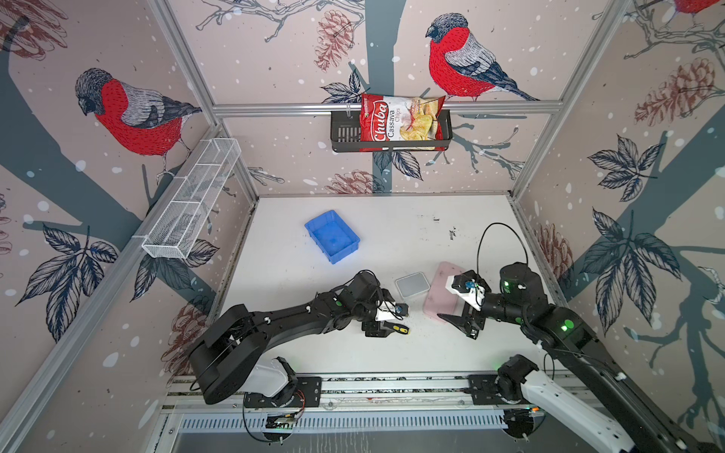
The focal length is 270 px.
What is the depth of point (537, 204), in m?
1.131
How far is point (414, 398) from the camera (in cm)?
74.0
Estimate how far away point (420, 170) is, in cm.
119.8
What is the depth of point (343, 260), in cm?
102.2
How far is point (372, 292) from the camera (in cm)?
67.8
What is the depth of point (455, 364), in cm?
82.8
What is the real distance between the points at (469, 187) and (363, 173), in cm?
49.0
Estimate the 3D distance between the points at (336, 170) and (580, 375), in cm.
99.2
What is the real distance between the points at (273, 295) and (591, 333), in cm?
84.8
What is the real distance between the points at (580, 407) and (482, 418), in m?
0.252
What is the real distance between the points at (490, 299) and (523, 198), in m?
0.822
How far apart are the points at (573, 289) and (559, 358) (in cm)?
56.2
